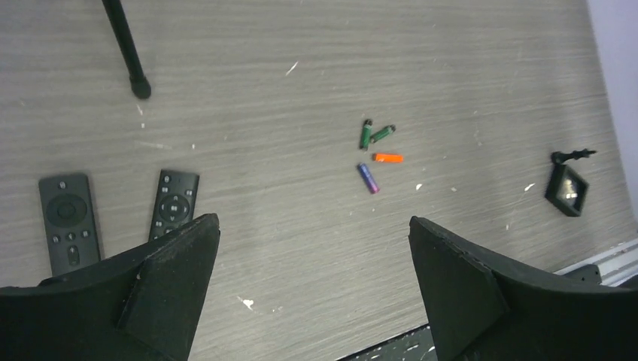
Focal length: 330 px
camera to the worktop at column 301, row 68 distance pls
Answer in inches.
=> around 16.7 in
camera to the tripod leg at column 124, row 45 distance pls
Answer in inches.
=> around 11.3 in
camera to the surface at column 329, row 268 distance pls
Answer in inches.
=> around 16.1 in
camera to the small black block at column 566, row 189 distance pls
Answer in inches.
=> around 22.3 in
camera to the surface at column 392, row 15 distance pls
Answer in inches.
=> around 19.1 in
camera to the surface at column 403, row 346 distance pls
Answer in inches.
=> around 17.0 in
